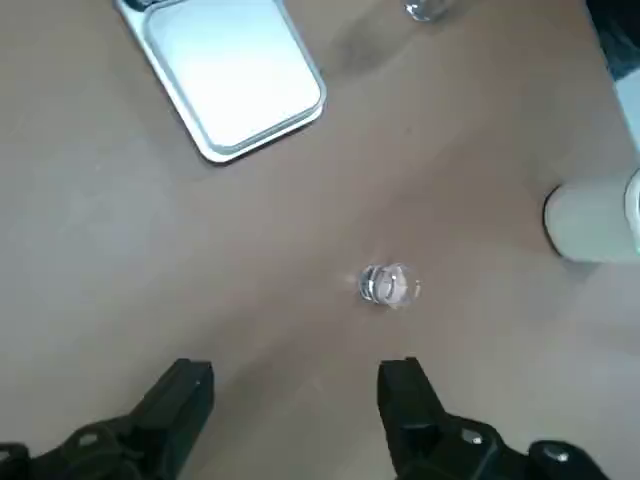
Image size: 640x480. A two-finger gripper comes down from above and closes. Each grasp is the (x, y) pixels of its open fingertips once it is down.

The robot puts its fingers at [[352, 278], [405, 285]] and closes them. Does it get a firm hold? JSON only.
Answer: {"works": true}

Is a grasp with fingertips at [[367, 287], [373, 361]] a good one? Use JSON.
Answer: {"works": false, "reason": "finger_hits_object"}

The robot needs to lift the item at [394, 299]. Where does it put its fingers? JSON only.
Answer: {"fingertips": [[371, 248], [374, 321]]}

